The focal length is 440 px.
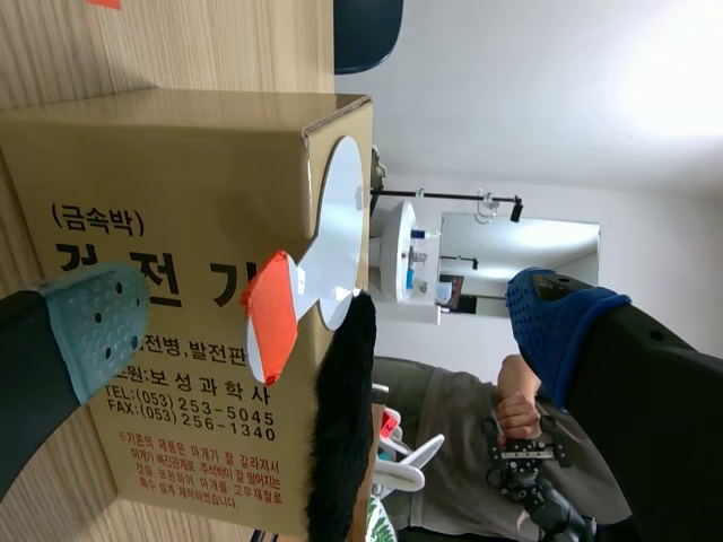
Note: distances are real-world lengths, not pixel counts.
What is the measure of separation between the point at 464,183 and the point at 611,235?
0.853m

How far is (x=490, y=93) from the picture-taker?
171.9 cm

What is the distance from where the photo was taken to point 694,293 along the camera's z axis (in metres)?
2.315

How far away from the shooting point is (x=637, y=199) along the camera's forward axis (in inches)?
94.81

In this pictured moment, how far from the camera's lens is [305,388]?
151 millimetres

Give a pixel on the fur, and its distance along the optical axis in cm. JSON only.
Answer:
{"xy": [345, 418], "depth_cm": 16.1}

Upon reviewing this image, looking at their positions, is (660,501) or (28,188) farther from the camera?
(28,188)

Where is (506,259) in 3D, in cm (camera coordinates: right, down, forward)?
(83.8, -5.6, 267.5)

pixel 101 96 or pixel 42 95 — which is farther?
pixel 101 96

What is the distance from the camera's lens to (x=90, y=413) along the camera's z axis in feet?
0.605

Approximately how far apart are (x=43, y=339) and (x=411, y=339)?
2484 millimetres

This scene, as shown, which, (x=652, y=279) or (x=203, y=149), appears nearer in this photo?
(x=203, y=149)

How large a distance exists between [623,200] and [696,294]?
621 mm

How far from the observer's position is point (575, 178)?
2370mm

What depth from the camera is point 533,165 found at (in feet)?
7.480

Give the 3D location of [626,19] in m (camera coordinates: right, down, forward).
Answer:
(0.764, -0.736, 1.289)

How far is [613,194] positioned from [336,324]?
2.682 m

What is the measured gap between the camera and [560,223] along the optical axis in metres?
2.465
